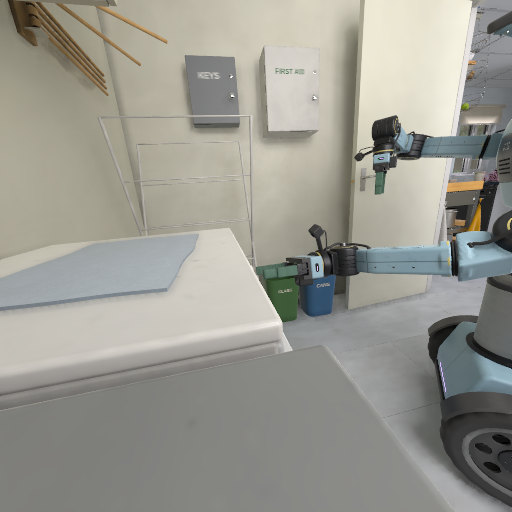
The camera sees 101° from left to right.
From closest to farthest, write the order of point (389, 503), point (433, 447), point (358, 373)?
point (389, 503) → point (433, 447) → point (358, 373)

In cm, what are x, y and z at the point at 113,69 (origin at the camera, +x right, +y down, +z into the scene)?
(-85.7, -112.1, 125.9)

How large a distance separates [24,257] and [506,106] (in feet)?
23.731

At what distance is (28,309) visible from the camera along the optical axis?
0.223m

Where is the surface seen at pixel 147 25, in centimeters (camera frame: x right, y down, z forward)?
(-64.1, -136.2, 123.8)

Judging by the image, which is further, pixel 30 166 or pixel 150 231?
pixel 150 231

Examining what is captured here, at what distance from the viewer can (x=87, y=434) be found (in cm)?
9.5

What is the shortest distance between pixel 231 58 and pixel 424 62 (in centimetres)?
124.5

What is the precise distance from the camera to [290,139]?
5.095ft

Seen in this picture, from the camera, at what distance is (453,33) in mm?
1361

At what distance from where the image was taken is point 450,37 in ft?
4.469

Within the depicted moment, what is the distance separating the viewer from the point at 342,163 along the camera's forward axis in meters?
1.674

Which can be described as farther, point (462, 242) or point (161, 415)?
point (462, 242)

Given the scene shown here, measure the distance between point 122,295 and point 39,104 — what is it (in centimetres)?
89.0

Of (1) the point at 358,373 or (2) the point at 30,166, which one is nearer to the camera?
(2) the point at 30,166

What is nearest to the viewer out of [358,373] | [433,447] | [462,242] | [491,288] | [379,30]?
[462,242]

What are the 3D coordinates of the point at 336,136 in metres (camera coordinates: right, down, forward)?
(0.619, -0.919, 1.611)

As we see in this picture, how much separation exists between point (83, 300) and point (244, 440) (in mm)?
238

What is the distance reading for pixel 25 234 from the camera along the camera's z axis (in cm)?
57.6

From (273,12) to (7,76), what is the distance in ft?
5.012

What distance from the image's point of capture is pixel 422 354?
1.214 metres

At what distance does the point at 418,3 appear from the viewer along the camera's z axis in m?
1.257

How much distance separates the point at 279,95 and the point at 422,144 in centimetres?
89.8
